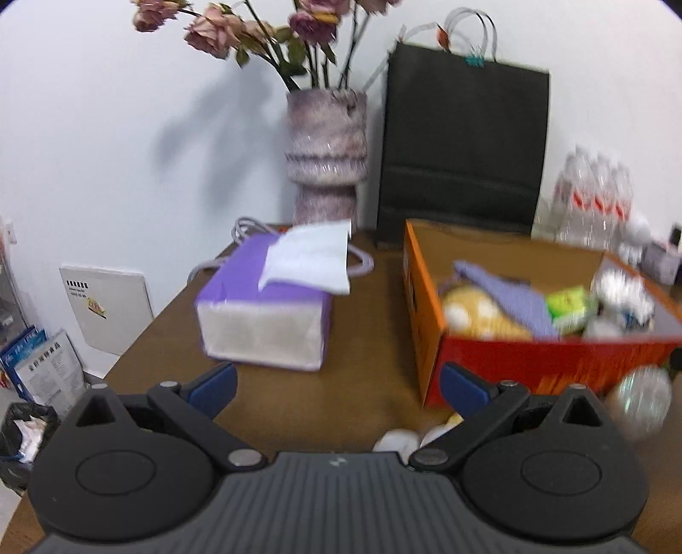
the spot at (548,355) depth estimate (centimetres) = 18.2
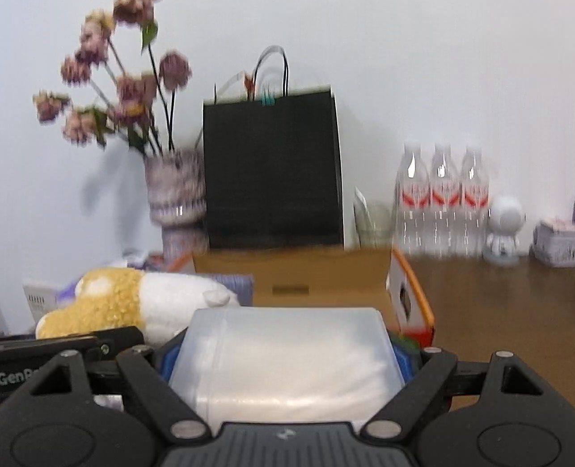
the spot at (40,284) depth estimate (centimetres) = 100.9
